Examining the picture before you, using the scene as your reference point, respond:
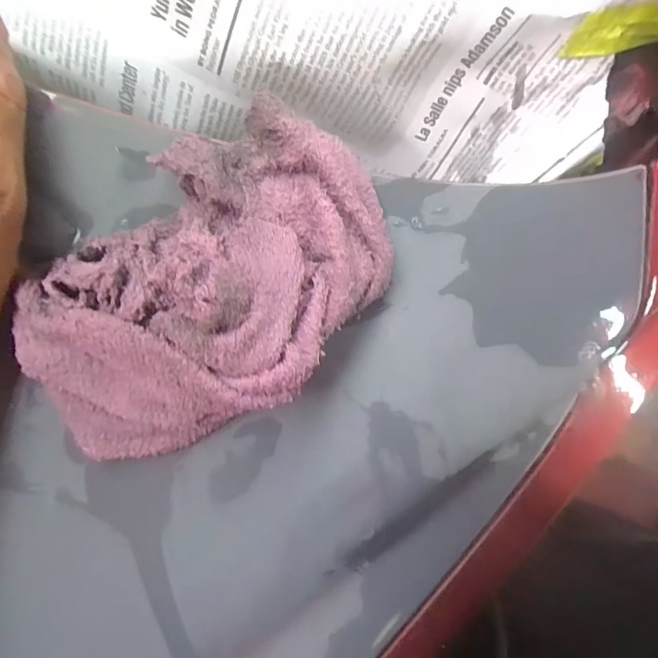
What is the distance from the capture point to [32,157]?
145mm

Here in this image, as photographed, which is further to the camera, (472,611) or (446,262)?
(472,611)

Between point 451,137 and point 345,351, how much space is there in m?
0.12

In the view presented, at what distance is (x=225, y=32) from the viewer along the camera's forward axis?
16.9cm

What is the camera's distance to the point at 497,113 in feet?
0.66

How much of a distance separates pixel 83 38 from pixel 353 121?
119 millimetres

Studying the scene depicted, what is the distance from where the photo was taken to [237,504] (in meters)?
0.18

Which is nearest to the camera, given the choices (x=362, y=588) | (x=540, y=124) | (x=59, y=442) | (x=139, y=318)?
(x=139, y=318)

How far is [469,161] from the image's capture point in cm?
21.9

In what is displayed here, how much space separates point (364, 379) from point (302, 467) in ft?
0.15

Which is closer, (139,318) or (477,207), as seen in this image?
(139,318)

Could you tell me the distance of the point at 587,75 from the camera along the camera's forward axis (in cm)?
19.2

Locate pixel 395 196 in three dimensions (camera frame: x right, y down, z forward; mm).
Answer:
(25, -51, 166)

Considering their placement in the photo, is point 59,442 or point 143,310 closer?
point 143,310

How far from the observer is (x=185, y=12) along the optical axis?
6.54 inches

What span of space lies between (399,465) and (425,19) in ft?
0.59

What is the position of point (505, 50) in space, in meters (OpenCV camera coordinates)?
(0.073, -0.116, 0.179)

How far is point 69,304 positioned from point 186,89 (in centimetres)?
11.0

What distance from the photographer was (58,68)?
0.608ft

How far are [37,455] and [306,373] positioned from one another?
0.12 meters

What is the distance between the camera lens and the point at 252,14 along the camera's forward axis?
164mm

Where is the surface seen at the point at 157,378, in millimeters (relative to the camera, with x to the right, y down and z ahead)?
(-55, 16, 140)

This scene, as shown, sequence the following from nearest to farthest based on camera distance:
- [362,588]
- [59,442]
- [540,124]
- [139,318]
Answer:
1. [139,318]
2. [59,442]
3. [540,124]
4. [362,588]
